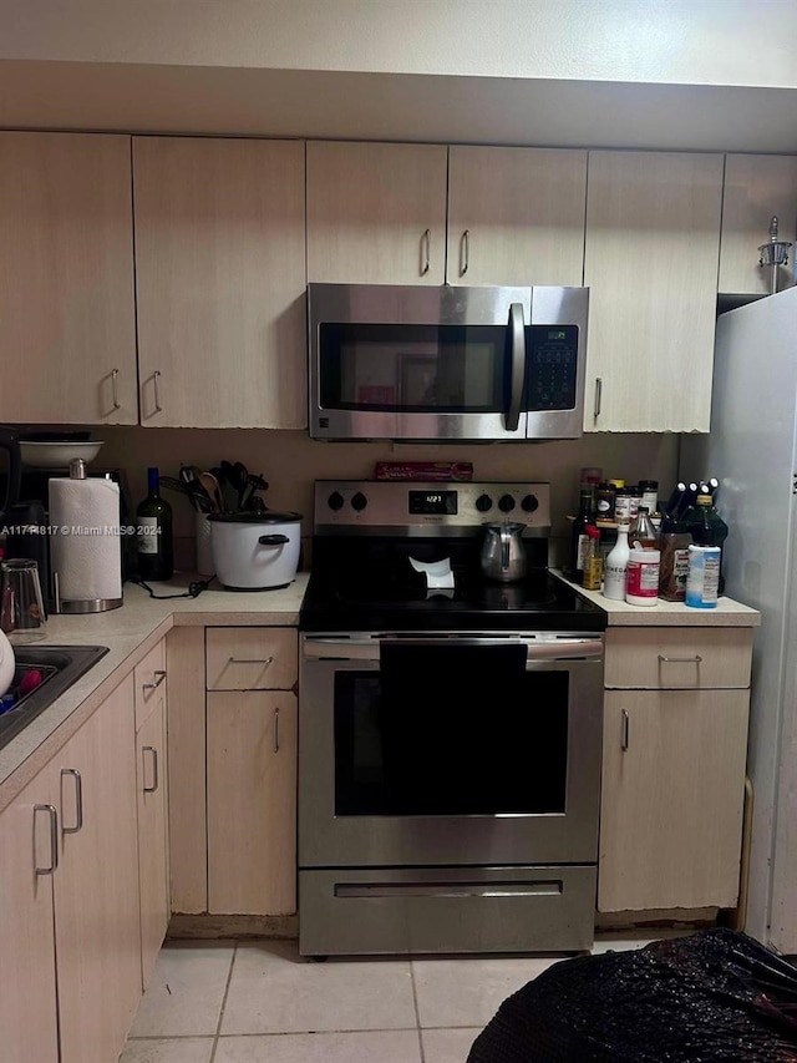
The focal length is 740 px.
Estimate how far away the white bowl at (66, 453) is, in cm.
200.4
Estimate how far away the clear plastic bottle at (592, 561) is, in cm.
214.1
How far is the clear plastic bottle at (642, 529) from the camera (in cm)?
204.5
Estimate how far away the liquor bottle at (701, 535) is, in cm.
211.7
